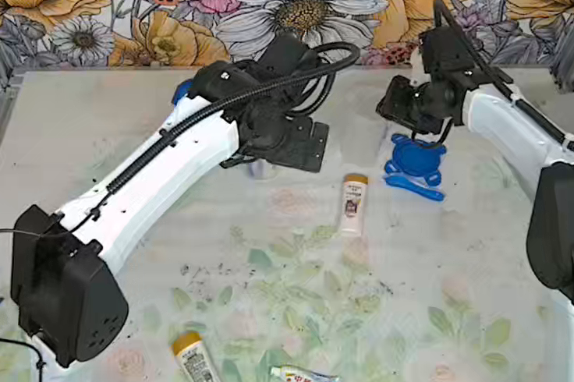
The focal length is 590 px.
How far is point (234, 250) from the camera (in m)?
0.973
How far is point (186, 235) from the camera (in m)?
0.994
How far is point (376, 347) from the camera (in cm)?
87.3
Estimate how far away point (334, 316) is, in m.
0.903
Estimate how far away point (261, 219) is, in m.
1.016
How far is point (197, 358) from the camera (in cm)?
83.9
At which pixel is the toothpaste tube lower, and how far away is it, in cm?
(306, 377), 83.3 cm
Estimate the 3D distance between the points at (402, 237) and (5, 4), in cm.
85.9
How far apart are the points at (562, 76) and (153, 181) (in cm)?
106.4
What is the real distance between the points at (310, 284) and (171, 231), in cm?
24.7
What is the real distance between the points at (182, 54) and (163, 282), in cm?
50.7
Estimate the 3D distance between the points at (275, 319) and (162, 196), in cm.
44.5
